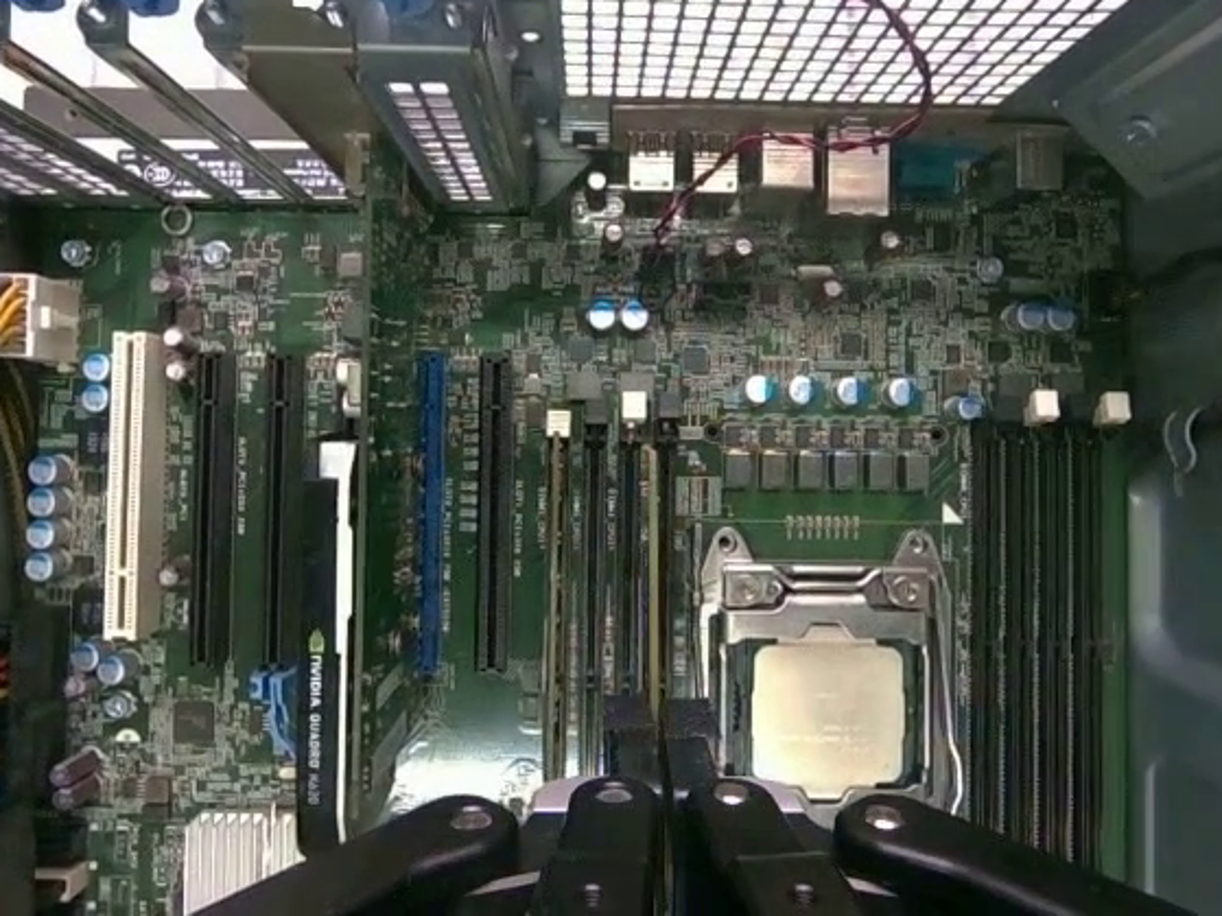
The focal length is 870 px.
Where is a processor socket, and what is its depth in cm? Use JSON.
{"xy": [823, 707], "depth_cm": 24.5}
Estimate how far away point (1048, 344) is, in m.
0.257
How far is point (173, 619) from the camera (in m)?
0.251
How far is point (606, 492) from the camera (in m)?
0.252
